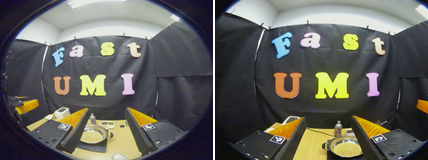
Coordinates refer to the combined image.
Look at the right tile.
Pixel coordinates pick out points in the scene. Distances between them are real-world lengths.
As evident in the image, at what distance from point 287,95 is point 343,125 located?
678mm

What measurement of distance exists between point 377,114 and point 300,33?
131.5cm

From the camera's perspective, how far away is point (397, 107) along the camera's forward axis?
2.387ft

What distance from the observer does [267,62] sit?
0.81m

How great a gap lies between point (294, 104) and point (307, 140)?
410mm

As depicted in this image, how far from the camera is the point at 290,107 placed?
813 mm

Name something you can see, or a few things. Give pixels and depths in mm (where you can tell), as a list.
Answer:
- shiny steel pot (344,147)
- metal holder (379,123): 608 mm

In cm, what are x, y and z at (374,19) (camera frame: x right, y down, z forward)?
(68.6, -94.9, 77.2)

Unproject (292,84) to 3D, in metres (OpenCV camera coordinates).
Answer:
(-0.281, 0.044, 0.809)

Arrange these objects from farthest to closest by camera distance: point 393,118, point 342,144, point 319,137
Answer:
point 393,118
point 319,137
point 342,144

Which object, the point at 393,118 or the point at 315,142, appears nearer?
the point at 315,142

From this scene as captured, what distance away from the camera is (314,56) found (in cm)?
79.7

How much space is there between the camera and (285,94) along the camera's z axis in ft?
2.66

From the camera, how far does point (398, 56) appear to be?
73.3cm

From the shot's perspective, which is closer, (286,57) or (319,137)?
(319,137)

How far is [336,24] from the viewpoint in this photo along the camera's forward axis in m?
0.78

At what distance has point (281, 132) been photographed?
0.08m

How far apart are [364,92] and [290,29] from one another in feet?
3.65
